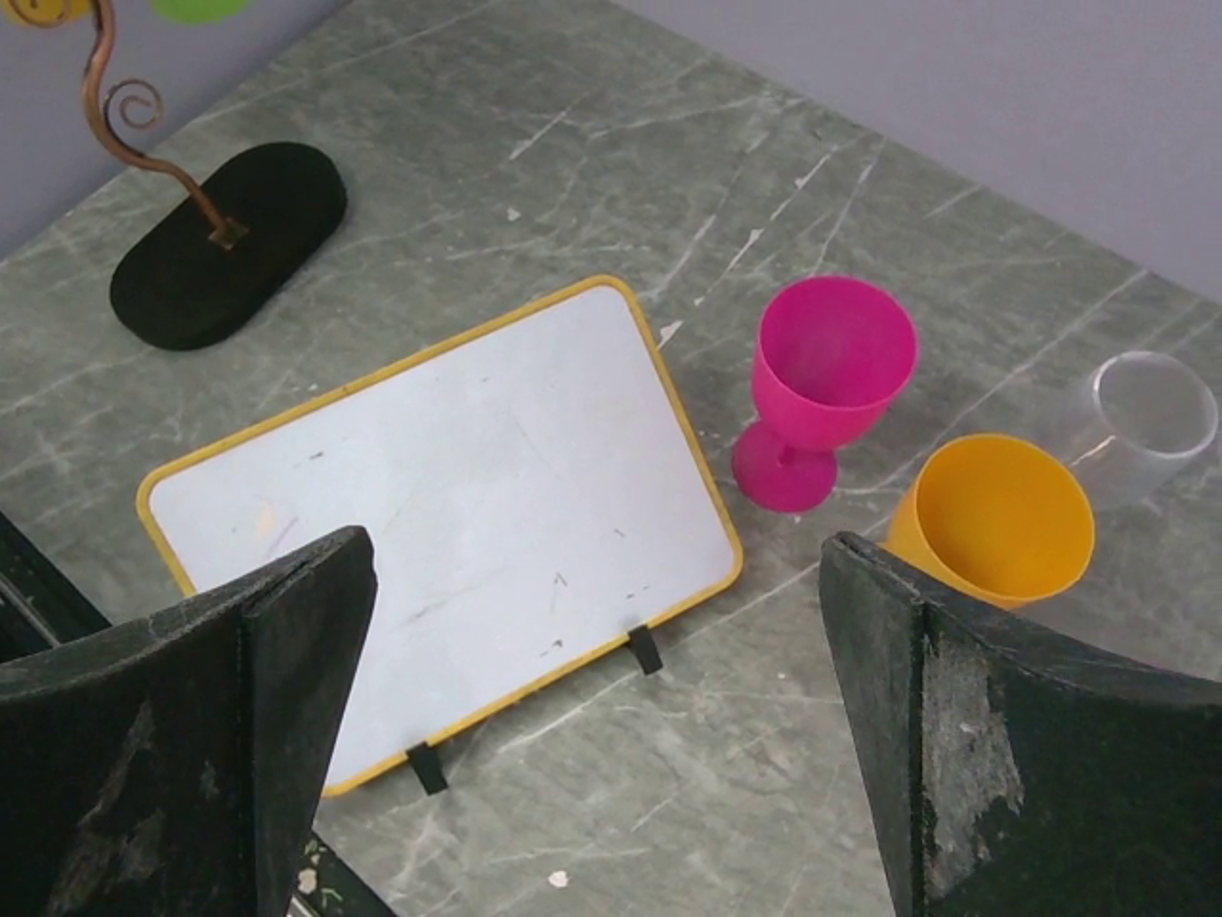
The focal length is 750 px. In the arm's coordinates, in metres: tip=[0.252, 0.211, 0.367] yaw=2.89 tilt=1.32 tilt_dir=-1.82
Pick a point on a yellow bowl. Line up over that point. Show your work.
Yellow bowl: pixel (995, 520)
Going straight down, the gripper lands at: (639, 721)
Error right in the picture: about 0.196 m
Error up in the picture: about 0.093 m
Picture right, in the arm's axes = (cos(yaw), sin(yaw)) = (cos(2.89), sin(2.89)) = (-0.969, 0.249)
Picture up, in the arm's axes = (-sin(yaw), cos(yaw)) = (-0.249, -0.969)
Move = error right * picture right + error up * picture up = 0.196 * (-0.969, 0.249) + 0.093 * (-0.249, -0.969) = (-0.213, -0.041) m
New position = tip + move = (0.252, 0.211) + (-0.213, -0.041) = (0.039, 0.170) m
Distance to move = sqrt((-0.213)^2 + (-0.041)^2) = 0.217 m
Lined up to begin with (within 0.02 m)? 0.217 >= 0.02, so no
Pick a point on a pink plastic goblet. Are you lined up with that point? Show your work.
Pink plastic goblet: pixel (837, 344)
Going straight down, the gripper lands at: (639, 721)
Error right in the picture: about 0.119 m
Error up in the picture: about 0.198 m
Picture right, in the arm's axes = (cos(yaw), sin(yaw)) = (cos(2.89), sin(2.89)) = (-0.969, 0.249)
Picture up, in the arm's axes = (-sin(yaw), cos(yaw)) = (-0.249, -0.969)
Move = error right * picture right + error up * picture up = 0.119 * (-0.969, 0.249) + 0.198 * (-0.249, -0.969) = (-0.165, -0.162) m
New position = tip + move = (0.252, 0.211) + (-0.165, -0.162) = (0.087, 0.049) m
Distance to move = sqrt((-0.165)^2 + (-0.162)^2) = 0.231 m
Lined up (within 0.02 m)? 0.231 >= 0.02, so no
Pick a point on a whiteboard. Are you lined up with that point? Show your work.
Whiteboard: pixel (520, 467)
Going straight down, the gripper lands at: (639, 721)
Error right in the picture: about -0.068 m
Error up in the picture: about 0.133 m
Picture right, in the arm's axes = (cos(yaw), sin(yaw)) = (cos(2.89), sin(2.89)) = (-0.969, 0.249)
Picture up, in the arm's axes = (-sin(yaw), cos(yaw)) = (-0.249, -0.969)
Move = error right * picture right + error up * picture up = -0.068 * (-0.969, 0.249) + 0.133 * (-0.249, -0.969) = (0.033, -0.146) m
New position = tip + move = (0.252, 0.211) + (0.033, -0.146) = (0.285, 0.065) m
Distance to move = sqrt(0.033^2 + (-0.146)^2) = 0.150 m
Lined up (within 0.02 m)? 0.150 >= 0.02, so no
